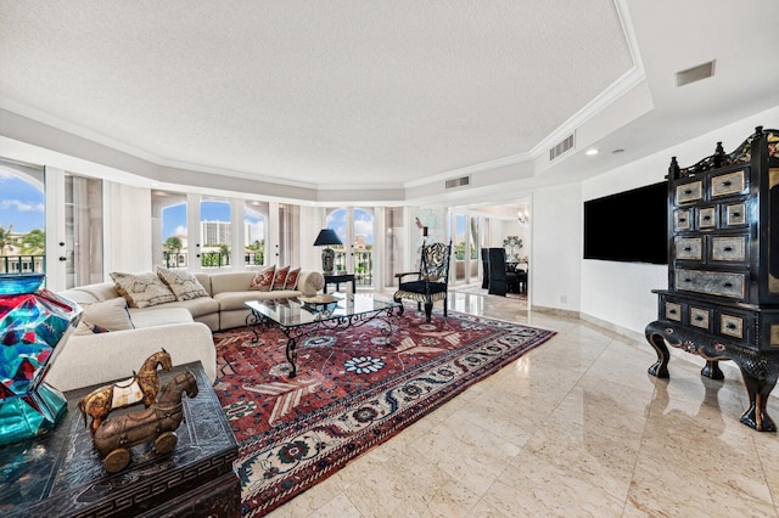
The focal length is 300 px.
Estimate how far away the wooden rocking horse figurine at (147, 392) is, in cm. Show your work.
Opposite edges: (83, 420), (172, 365)
Physical size ≈ 32.0 cm
Size in pixels = sqrt((172 - 83)^2 + (420 - 365)^2) = 105 px
Distance from the camera = focal length * physical size / size in pixels = 300 * 32.0 / 105 = 91.4 cm
